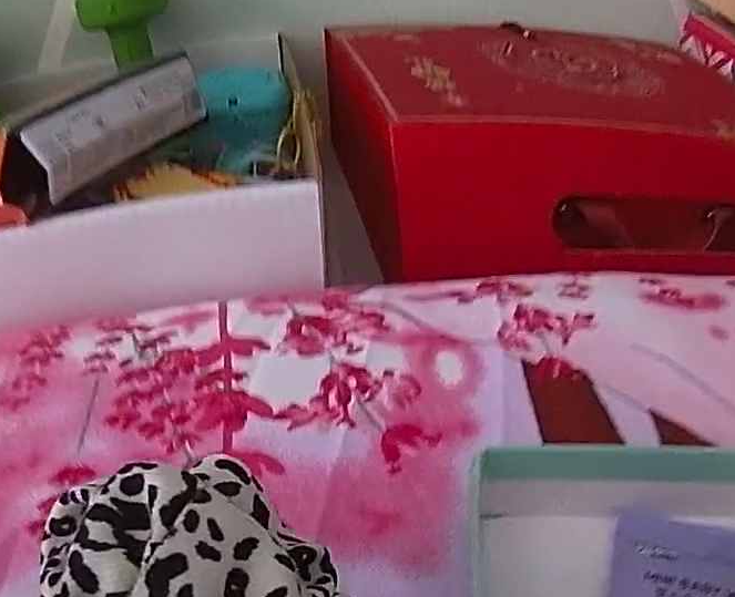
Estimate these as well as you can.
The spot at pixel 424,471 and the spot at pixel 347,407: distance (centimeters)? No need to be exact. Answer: approx. 4 centimeters
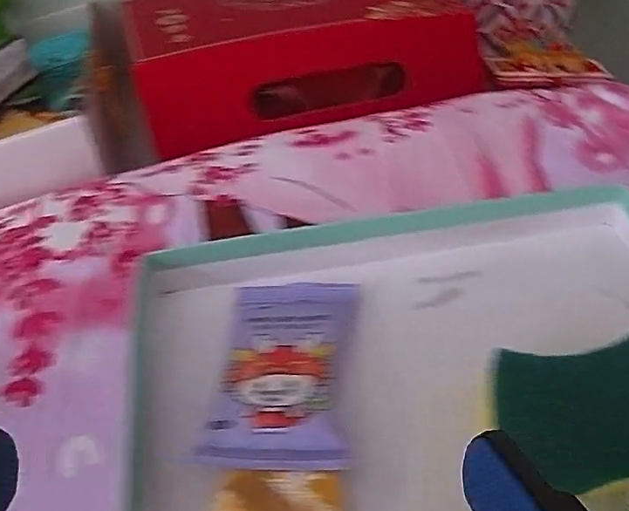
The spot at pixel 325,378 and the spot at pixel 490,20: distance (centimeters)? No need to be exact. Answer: approx. 50 centimeters
